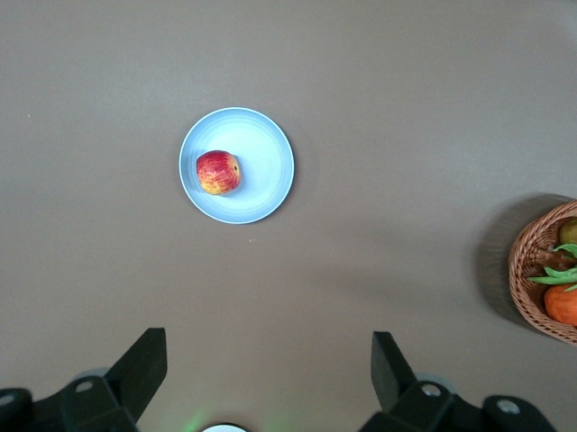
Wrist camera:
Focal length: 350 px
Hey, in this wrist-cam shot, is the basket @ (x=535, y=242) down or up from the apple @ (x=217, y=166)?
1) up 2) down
2
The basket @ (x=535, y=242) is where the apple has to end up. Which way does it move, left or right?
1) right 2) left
1
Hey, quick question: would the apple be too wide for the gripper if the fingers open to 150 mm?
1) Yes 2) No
2
